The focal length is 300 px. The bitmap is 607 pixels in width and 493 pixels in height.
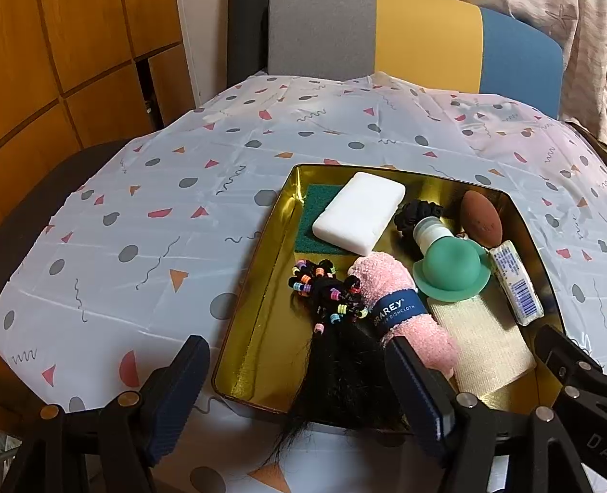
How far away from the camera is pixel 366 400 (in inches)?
6.30

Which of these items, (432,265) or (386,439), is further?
(432,265)

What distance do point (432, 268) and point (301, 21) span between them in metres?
1.006

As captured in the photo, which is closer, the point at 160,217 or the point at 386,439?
the point at 386,439

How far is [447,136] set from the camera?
1.940 feet

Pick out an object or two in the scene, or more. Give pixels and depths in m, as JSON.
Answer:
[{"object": "pink rolled cloth", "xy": [403, 312], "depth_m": 0.215}, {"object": "green dome-shaped bottle", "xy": [449, 266], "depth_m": 0.236}, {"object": "white bar", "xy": [357, 214], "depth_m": 0.274}, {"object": "gold tray", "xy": [250, 307], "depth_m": 0.237}, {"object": "brown egg-shaped sponge", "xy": [480, 216], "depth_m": 0.293}, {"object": "blue-white tissue pack", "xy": [516, 285], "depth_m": 0.205}]

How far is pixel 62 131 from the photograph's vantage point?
24.31 inches

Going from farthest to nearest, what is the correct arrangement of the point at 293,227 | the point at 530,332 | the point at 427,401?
the point at 293,227 → the point at 530,332 → the point at 427,401

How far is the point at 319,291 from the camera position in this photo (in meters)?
0.242

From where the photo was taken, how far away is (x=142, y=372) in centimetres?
22.3

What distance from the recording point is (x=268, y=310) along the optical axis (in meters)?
0.264

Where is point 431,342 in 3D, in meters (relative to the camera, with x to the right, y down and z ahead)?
(0.096, 0.070, 0.197)

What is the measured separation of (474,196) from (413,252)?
4.16 inches

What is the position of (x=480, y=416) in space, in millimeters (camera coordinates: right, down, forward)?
(50, 46, 61)

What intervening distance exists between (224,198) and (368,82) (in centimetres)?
70.6

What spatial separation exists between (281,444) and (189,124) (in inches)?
25.74

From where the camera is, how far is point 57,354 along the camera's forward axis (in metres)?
0.226

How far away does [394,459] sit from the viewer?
171 mm
